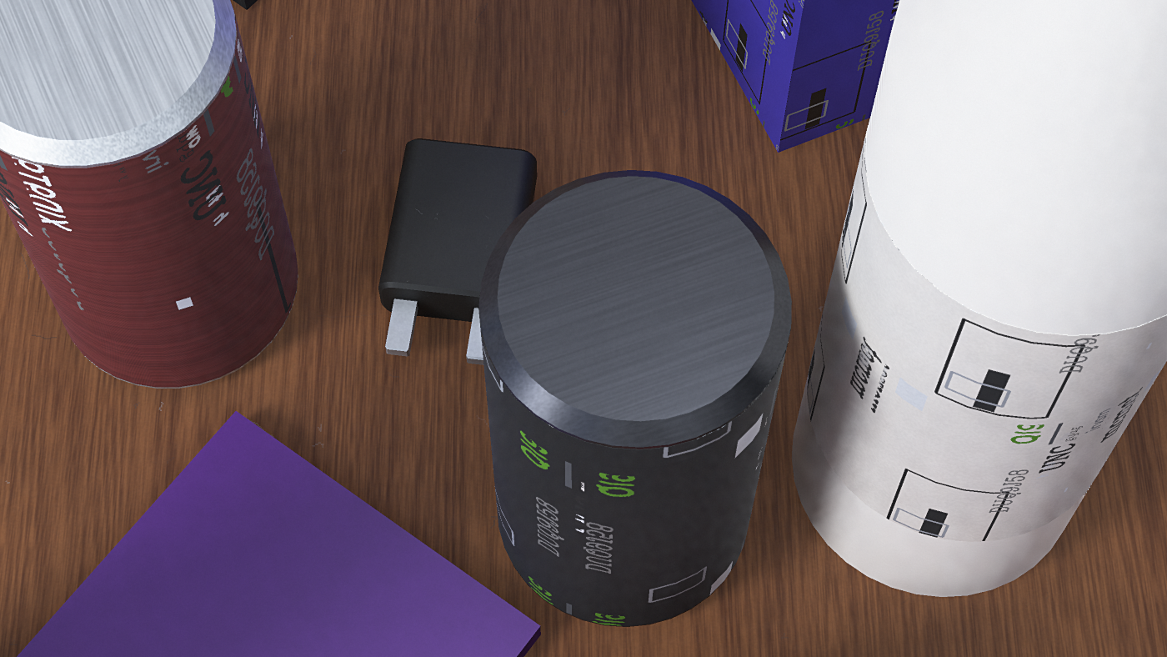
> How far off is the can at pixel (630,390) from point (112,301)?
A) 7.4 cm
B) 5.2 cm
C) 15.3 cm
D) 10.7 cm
C)
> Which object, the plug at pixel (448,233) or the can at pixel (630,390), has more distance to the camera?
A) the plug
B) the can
A)
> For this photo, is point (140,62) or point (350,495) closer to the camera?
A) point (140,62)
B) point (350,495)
A)
